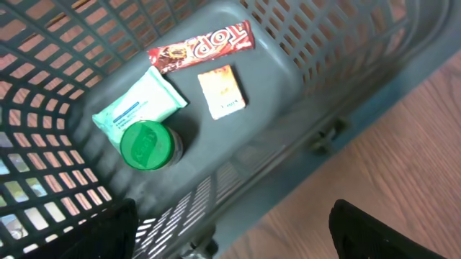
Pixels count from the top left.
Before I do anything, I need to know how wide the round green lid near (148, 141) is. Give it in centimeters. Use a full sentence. The real-world width of the round green lid near (148, 141) is close to 6.8 centimeters.
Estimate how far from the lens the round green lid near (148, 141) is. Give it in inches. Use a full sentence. The camera is separated from the round green lid near (148, 141) by 11.8 inches.
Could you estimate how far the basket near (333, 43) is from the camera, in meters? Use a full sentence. The basket near (333, 43) sits 0.298 meters from the camera.
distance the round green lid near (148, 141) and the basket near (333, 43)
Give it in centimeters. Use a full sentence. The segment joining the round green lid near (148, 141) and the basket near (333, 43) has a length of 26.9 centimeters.
